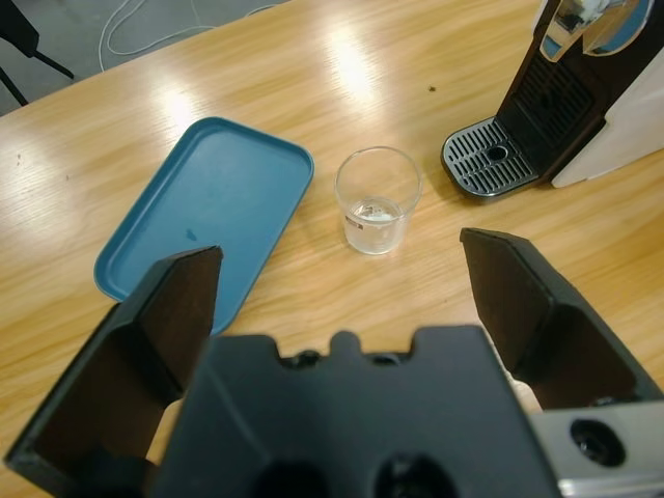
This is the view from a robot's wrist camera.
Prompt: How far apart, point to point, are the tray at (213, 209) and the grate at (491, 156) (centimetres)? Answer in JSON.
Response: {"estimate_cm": 30.7}

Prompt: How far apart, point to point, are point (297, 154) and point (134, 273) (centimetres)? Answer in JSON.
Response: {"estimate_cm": 22.3}

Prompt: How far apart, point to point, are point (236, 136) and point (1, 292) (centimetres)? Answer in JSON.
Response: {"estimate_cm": 32.3}

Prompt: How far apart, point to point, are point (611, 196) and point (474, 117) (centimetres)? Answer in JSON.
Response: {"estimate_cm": 16.8}

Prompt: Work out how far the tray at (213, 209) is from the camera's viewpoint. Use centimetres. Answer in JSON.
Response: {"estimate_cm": 34.9}

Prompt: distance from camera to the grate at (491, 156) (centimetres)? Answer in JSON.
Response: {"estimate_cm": 32.2}

